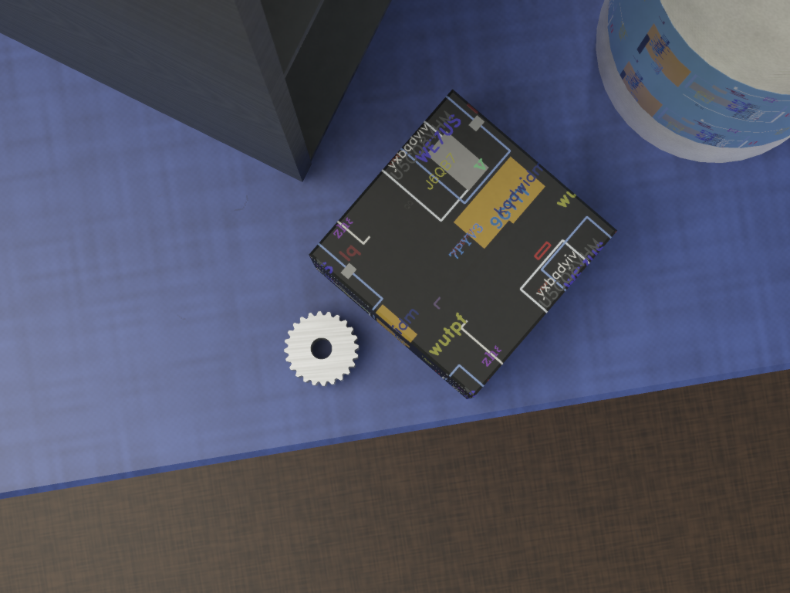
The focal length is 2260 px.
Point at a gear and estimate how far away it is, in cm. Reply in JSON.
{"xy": [317, 333], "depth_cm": 69.5}
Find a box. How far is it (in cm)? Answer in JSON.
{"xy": [461, 245], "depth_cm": 65.2}
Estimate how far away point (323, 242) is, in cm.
65.2
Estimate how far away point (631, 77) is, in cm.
66.2
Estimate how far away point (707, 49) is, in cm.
55.6
